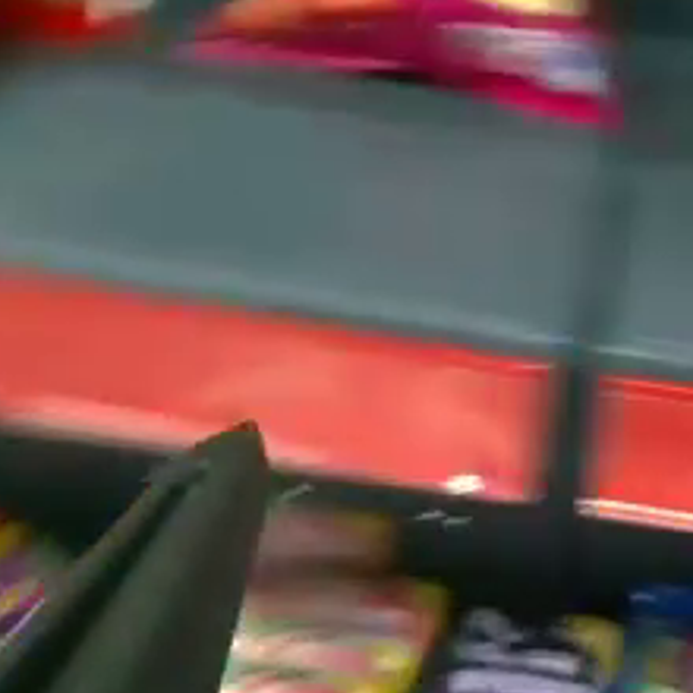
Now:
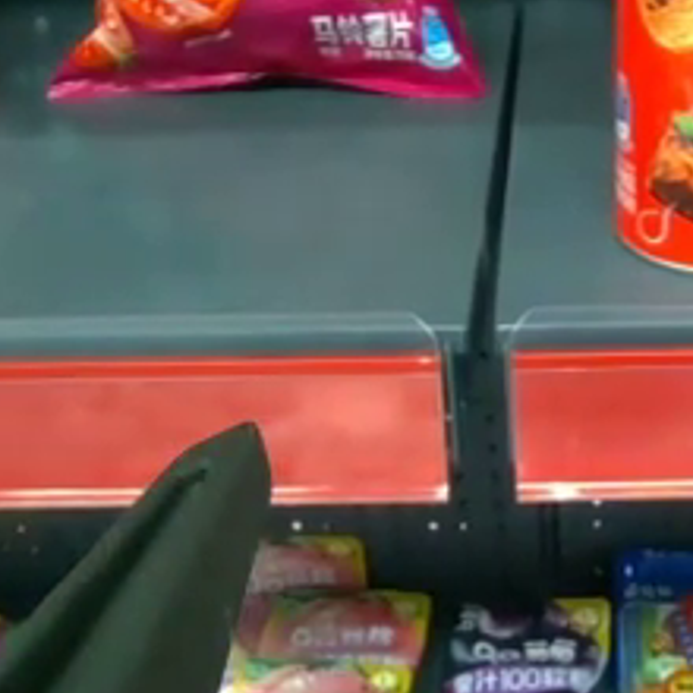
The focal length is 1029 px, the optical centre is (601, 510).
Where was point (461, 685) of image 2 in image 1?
[461, 680]
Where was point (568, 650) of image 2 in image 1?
[571, 665]
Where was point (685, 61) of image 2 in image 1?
out of view
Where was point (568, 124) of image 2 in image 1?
[678, 165]
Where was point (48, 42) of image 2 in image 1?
[195, 0]
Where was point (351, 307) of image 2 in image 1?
[459, 303]
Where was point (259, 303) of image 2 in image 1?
[373, 285]
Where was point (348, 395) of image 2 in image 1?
[443, 385]
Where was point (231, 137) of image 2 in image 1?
[359, 121]
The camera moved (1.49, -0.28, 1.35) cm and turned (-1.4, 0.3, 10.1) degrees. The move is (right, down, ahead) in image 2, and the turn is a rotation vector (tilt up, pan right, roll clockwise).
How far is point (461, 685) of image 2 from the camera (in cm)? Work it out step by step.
Same point in image 1: (461, 680)
Lens distortion: small
Corrected for the turn = (461, 680) rotated by (1.4, -0.3, -10.1) degrees = (486, 677)
Disparity in x = 486 - 461 = 25 px
Pixels from centre = 486 - 601 = -115 px
Depth = (focal length * move right - pixels from centre * move ahead) / disparity = (1029 * 1.49 - (-115) * 1.35) / 25 = (1533.21 - (-155.25)) / 25 = 1688.46 / 25 = 67.5 cm
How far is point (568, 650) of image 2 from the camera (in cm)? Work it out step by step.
Same point in image 1: (571, 665)
Lens distortion: small
Corrected for the turn = (571, 665) rotated by (1.4, -0.3, -10.1) degrees = (591, 643)
Disparity in x = 591 - 568 = 23 px
Pixels from centre = 591 - 601 = -10 px
Depth = (focal length * move right - pixels from centre * move ahead) / disparity = (1029 * 1.49 - (-10) * 1.35) / 23 = (1533.21 - (-13.5)) / 23 = 1546.71 / 23 = 67.2 cm
